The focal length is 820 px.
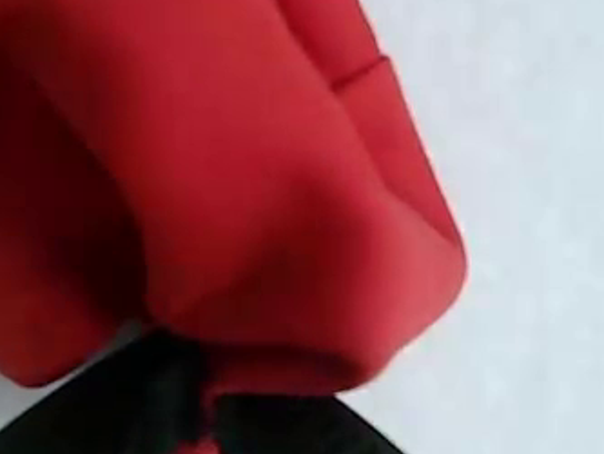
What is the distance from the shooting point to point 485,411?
5.28 inches

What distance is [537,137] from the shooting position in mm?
128

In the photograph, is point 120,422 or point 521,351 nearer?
point 120,422

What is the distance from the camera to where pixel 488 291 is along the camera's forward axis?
13.1 cm

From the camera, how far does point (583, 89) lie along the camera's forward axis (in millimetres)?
129

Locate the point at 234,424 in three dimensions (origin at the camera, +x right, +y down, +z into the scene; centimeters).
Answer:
(-0.9, 2.7, 11.1)

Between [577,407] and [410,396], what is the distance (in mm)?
29

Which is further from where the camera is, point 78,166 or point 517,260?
point 517,260

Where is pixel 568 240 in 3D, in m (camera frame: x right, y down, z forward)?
(0.042, 0.002, 0.132)

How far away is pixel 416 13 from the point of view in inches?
4.77

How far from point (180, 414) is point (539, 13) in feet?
0.262

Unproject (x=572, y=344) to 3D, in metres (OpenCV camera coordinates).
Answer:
(0.043, 0.019, 0.135)

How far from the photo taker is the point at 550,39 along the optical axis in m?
0.126

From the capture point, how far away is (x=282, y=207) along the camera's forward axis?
9.7cm

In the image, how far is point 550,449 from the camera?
0.138m

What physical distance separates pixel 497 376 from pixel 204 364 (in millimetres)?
48

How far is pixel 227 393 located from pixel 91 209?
0.107 ft

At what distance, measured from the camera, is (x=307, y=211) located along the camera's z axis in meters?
0.097

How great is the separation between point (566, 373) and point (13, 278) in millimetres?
88

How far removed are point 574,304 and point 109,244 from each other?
7.4 cm

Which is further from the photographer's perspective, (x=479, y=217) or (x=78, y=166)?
(x=479, y=217)
